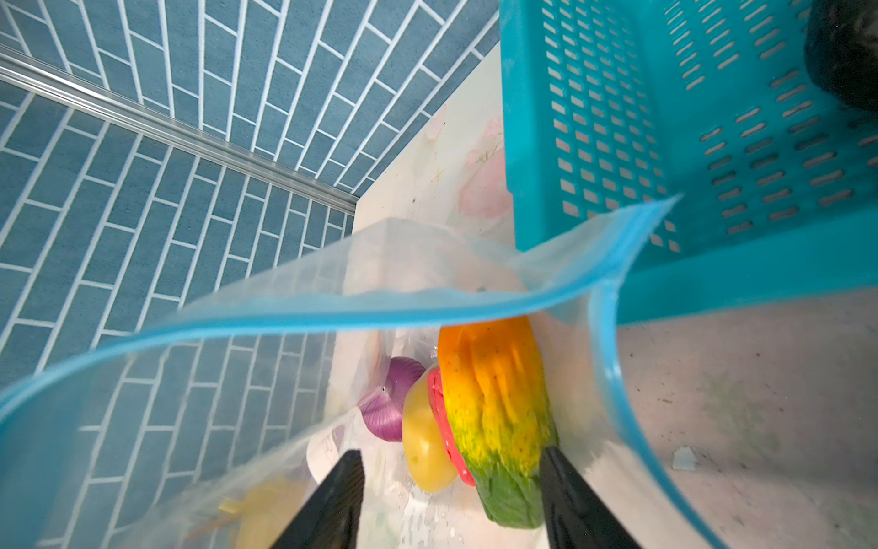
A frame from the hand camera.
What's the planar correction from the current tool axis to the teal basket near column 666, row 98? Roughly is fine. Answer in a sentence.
Translate 14 cm right and 10 cm up.
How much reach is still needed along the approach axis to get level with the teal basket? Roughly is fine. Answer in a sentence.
That'd be 16 cm.
